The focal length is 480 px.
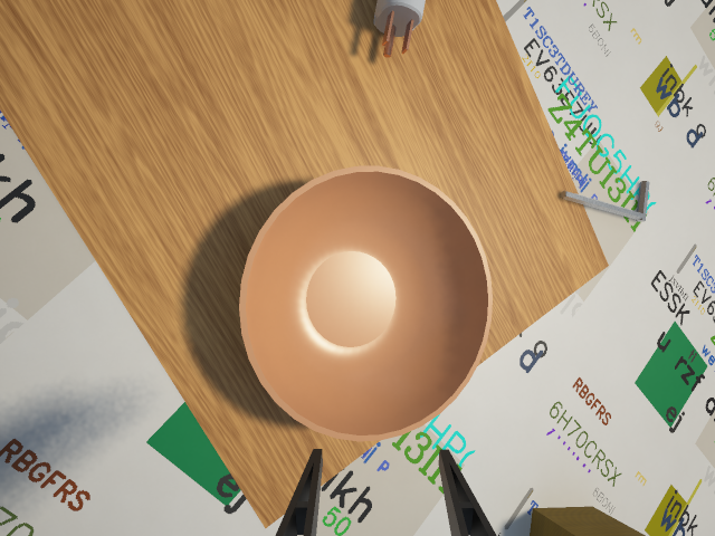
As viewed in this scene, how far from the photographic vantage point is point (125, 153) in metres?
0.242

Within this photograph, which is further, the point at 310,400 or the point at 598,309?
the point at 598,309

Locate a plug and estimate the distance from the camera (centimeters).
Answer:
[400,19], 27.7 centimeters

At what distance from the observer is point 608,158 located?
364mm

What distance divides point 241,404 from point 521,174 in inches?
9.37

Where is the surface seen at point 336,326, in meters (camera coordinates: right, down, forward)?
(-0.012, 0.034, 0.278)

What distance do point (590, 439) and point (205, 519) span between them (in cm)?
27.4

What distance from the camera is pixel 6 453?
22.2 centimetres

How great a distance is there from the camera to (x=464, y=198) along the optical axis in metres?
0.316

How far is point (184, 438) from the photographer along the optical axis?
0.822 ft

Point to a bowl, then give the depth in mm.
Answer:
[365,303], 285 mm

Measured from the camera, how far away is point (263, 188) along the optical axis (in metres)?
0.267

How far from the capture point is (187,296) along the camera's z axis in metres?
0.252

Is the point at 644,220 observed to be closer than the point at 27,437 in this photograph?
No

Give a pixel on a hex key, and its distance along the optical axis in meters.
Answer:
(613, 208), 0.358 meters

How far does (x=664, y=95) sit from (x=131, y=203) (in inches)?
16.05

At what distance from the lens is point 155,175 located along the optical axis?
0.810ft

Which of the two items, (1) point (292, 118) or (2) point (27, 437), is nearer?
(2) point (27, 437)

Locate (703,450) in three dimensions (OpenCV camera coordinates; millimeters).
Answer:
(291, 154, 400)

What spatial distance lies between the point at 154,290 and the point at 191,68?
0.120 meters
